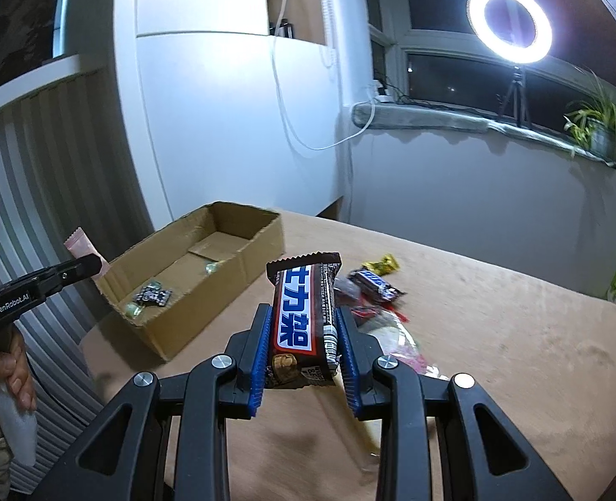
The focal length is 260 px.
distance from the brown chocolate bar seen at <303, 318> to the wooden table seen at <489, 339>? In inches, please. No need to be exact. ~10 inches
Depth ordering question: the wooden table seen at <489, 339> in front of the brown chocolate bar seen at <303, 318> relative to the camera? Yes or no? no
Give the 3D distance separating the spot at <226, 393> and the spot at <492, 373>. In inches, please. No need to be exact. ~10 inches
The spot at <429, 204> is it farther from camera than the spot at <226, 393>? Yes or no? yes
